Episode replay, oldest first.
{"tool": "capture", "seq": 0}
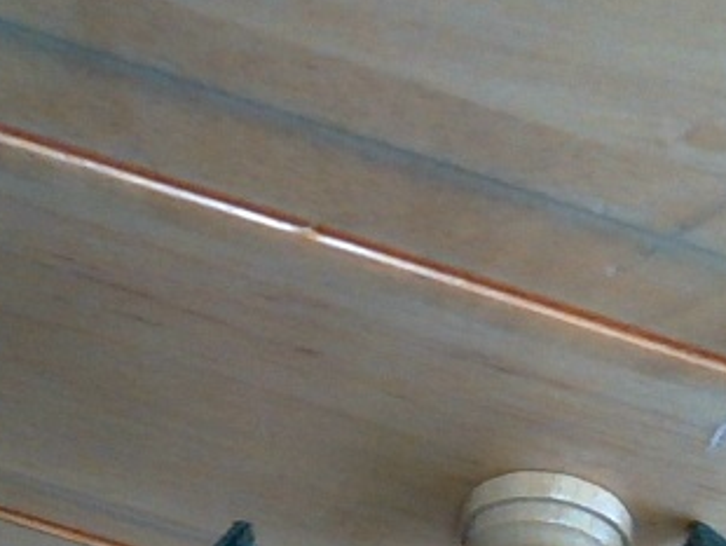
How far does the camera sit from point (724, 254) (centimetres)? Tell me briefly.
6.9 cm, roughly.
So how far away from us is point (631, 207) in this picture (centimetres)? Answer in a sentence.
It's roughly 6.8 cm from the lens.
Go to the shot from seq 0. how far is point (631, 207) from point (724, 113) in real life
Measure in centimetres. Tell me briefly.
Around 1.0 cm.
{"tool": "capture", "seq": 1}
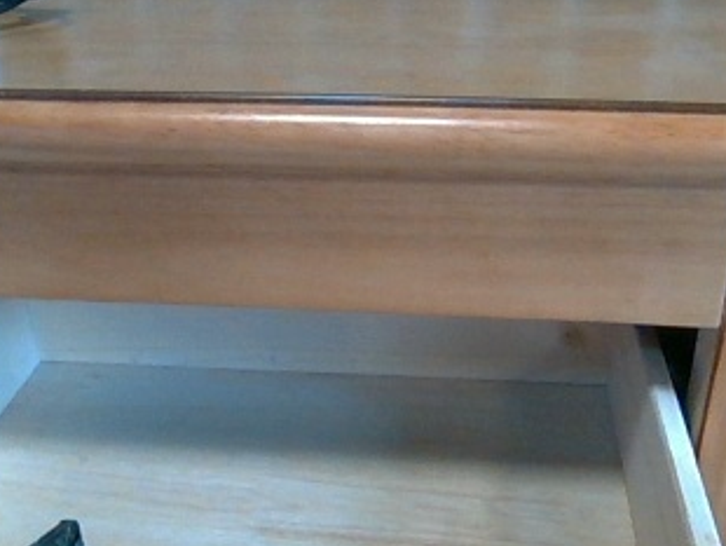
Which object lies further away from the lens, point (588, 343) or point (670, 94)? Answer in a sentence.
That would be point (588, 343).
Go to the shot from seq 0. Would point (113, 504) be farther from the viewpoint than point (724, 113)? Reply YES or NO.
YES
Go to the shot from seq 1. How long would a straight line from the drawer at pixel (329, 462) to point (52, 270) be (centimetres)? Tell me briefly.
Roughly 16.5 cm in a straight line.
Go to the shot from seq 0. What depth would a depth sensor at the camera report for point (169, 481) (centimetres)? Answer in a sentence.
The depth is 11.1 cm.
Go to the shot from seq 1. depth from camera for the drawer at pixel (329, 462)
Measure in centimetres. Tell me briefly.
Around 46.2 cm.
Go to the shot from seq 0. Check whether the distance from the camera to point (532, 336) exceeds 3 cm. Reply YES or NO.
YES
